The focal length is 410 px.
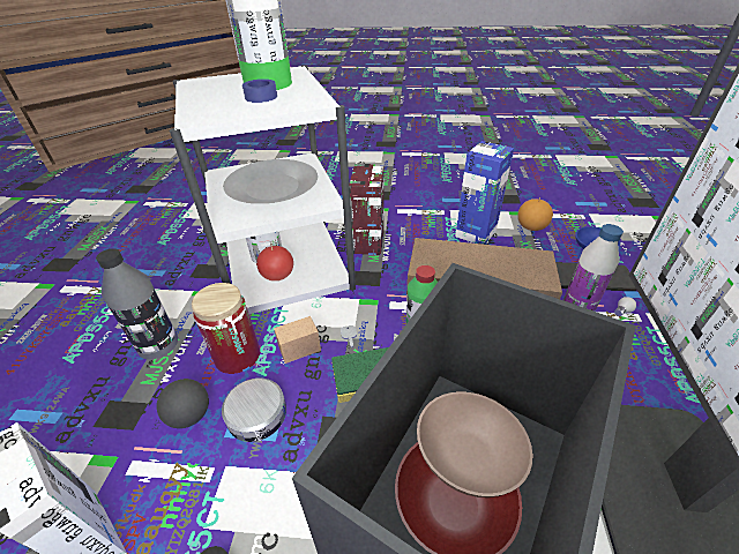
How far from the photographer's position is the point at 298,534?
0.474 meters

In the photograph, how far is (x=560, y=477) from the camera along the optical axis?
451 mm

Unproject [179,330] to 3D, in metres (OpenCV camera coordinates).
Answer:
(-0.334, 0.095, 0.719)

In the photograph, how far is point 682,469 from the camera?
48.1 cm

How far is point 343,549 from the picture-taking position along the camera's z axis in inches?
13.88

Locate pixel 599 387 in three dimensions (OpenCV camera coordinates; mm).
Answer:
(241, 116, 428)

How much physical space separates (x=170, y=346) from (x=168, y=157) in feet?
2.668

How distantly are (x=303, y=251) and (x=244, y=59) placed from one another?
0.372 metres

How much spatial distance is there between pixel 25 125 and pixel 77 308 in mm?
712

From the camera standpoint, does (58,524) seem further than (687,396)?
No

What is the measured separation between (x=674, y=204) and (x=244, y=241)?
75.5 cm

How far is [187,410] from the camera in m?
0.544

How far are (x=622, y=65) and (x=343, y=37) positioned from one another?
5.111ft

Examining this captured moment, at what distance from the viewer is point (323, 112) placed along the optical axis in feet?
1.852

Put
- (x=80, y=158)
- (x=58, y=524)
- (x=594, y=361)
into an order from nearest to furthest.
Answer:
(x=58, y=524)
(x=594, y=361)
(x=80, y=158)

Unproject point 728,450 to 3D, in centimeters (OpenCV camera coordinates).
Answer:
(35.5, 17.2, 40.4)

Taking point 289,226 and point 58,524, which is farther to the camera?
point 289,226

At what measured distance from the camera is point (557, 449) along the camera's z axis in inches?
21.26

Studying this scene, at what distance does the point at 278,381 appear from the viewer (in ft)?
2.082

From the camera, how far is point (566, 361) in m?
0.480

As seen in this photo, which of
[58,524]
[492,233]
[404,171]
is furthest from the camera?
[404,171]

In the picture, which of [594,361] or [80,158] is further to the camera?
[80,158]

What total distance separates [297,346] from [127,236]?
574 millimetres
